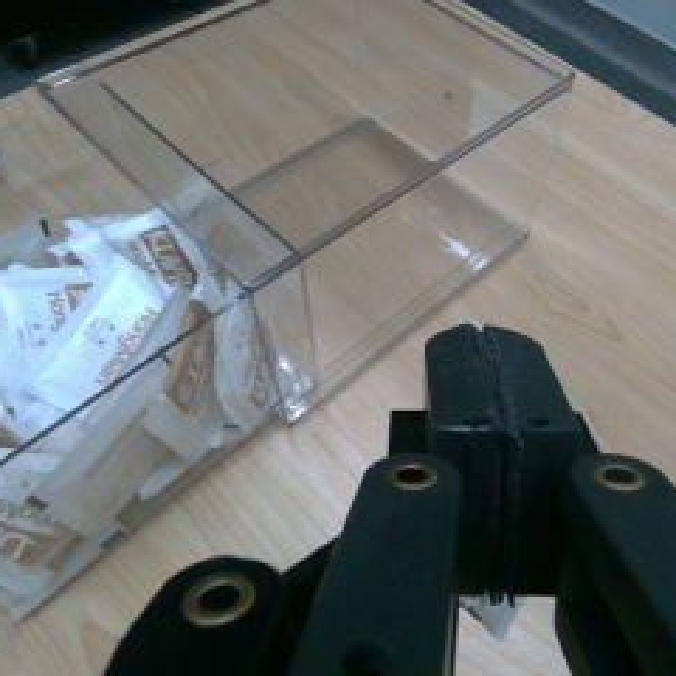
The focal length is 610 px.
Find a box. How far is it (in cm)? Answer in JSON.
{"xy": [277, 170], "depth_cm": 39.9}
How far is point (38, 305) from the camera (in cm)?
25.6
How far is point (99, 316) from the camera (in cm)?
25.5
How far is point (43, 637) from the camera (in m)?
0.24
